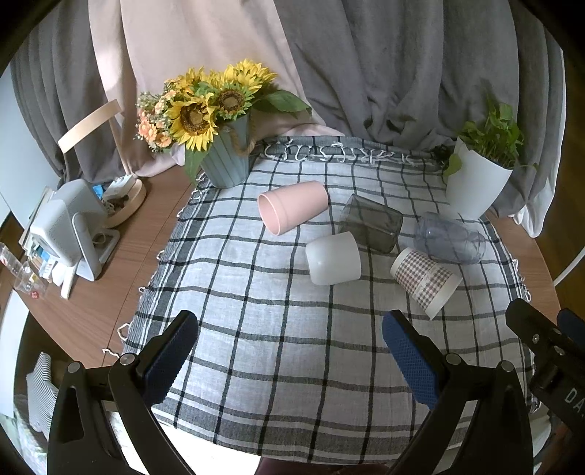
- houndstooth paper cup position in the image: (426,281)
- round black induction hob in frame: No.
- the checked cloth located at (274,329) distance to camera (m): 0.28
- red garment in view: No.
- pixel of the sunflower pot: (227,161)
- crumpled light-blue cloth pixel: Not visible.
